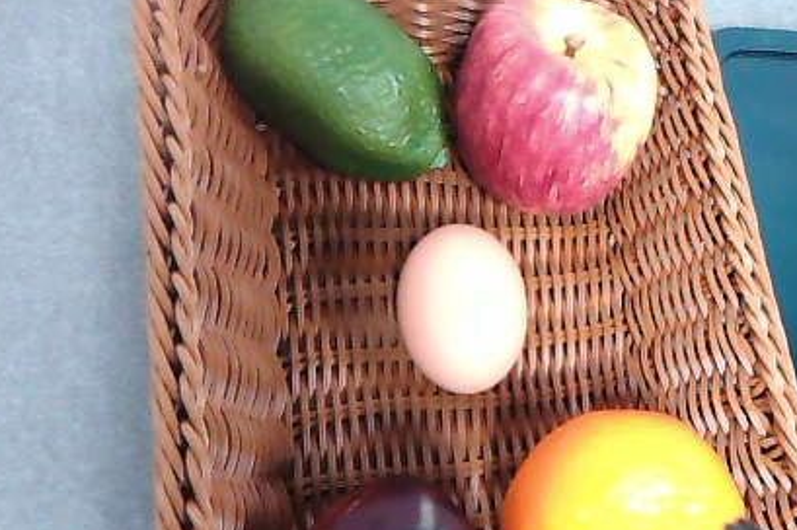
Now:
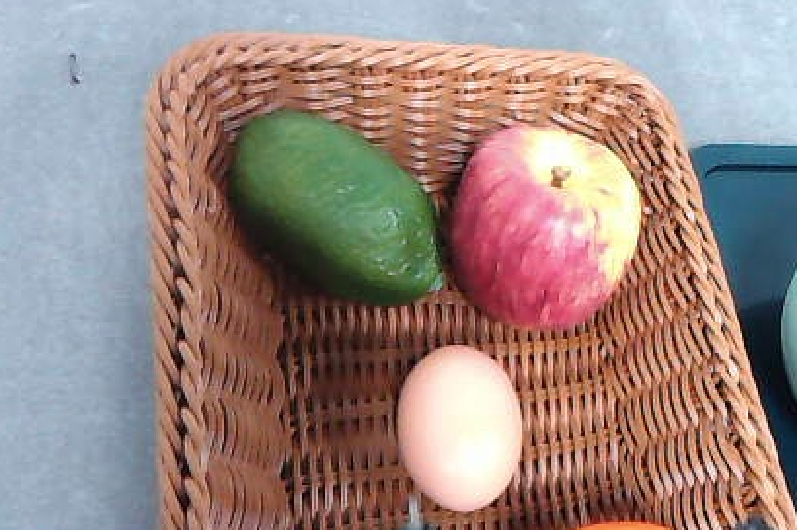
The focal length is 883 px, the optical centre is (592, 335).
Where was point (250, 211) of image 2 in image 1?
[243, 71]
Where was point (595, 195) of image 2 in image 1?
[609, 67]
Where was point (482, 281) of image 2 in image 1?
[487, 157]
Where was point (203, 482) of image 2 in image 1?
[196, 349]
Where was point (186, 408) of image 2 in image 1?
[177, 272]
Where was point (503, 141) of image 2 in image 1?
[513, 4]
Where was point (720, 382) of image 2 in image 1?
[732, 272]
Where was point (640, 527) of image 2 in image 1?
[643, 416]
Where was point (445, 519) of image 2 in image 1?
[445, 402]
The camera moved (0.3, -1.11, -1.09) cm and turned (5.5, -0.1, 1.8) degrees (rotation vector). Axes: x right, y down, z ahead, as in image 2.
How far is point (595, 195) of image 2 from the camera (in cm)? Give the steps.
Same point in image 1: (609, 67)
Lens distortion: small
Without the rotation = (609, 67) rotated by (-5.5, 0.1, -1.8) degrees = (603, 157)
Shift in y = 157 - 195 = -38 px
Pixels from centre = 157 - 335 = -178 px
Depth = (focal length * move down - pixels from centre * move ahead) / shift = (883 * (-1.11) - (-178) * (-1.09)) / (-38) = (-980.13 - 194.02) / (-38) = -1174.15 / (-38) = 30.9 cm
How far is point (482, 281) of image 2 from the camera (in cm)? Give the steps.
Same point in image 1: (487, 157)
Lens distortion: small
Without the rotation = (487, 157) rotated by (-5.5, 0.1, -1.8) degrees = (486, 247)
Shift in y = 247 - 281 = -34 px
Pixels from centre = 247 - 335 = -88 px
Depth = (focal length * move down - pixels from centre * move ahead) / shift = (883 * (-1.11) - (-88) * (-1.09)) / (-34) = (-980.13 - 95.92) / (-34) = -1076.05 / (-34) = 31.6 cm
